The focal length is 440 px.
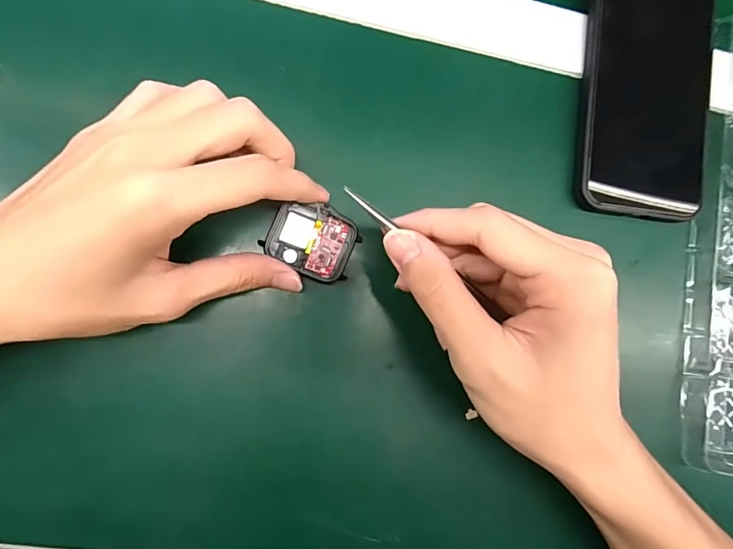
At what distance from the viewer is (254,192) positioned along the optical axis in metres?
0.189

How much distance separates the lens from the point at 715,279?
0.882ft

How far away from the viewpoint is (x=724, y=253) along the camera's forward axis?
0.908ft

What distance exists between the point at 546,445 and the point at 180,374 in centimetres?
17.8

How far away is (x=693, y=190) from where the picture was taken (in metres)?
0.268

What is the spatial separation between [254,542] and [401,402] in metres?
0.106

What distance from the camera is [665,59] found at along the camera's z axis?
26.1 centimetres

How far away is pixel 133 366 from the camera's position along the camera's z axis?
218mm

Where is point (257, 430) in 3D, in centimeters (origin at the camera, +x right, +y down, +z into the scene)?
(-6.1, 8.6, 24.1)

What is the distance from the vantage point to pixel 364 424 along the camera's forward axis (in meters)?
0.254

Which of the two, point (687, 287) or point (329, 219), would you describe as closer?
point (329, 219)

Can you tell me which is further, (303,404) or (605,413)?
(303,404)

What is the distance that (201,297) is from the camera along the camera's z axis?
0.203 metres

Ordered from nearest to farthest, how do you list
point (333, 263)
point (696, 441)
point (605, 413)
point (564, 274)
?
point (564, 274) → point (605, 413) → point (333, 263) → point (696, 441)

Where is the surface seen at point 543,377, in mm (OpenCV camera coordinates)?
(70, 41, 178)

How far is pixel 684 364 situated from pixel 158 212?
11.77 inches

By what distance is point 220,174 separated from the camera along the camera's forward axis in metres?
0.177

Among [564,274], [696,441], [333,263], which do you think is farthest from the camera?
[696,441]

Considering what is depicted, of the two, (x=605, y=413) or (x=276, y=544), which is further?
(x=276, y=544)

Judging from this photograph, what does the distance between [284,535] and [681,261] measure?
0.282 m

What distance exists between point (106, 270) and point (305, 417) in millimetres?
134

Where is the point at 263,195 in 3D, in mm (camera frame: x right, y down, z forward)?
(-46, -35, 193)
